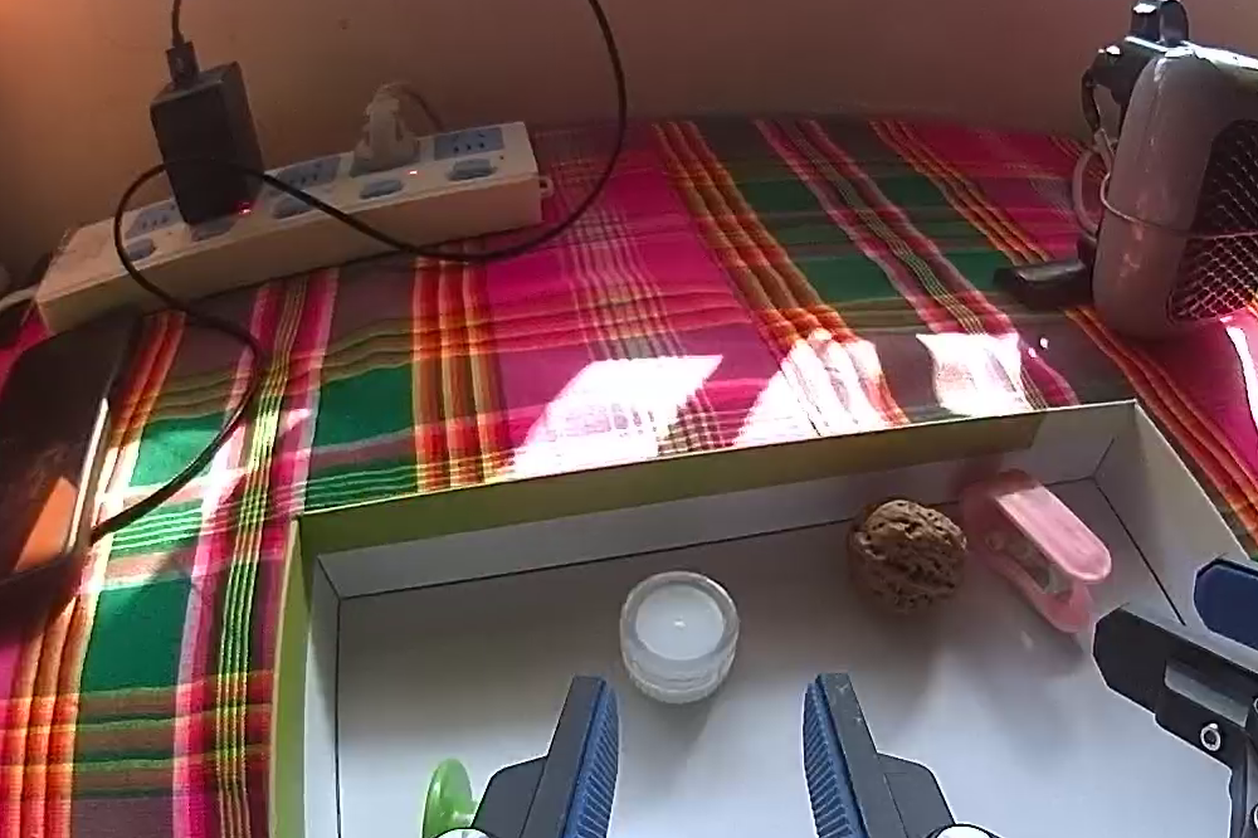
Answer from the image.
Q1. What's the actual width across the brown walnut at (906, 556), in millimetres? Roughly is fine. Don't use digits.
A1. Twenty-nine millimetres

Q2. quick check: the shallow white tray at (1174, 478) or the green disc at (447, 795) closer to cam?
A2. The green disc

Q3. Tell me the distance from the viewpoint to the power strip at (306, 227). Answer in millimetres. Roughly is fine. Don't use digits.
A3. Two hundred eighty-seven millimetres

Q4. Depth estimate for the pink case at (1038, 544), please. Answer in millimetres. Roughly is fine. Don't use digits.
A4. One hundred eighty-eight millimetres

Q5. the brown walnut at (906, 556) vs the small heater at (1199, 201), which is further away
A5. The small heater

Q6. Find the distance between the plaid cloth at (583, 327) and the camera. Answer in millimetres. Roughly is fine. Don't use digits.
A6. Two hundred seventy-eight millimetres

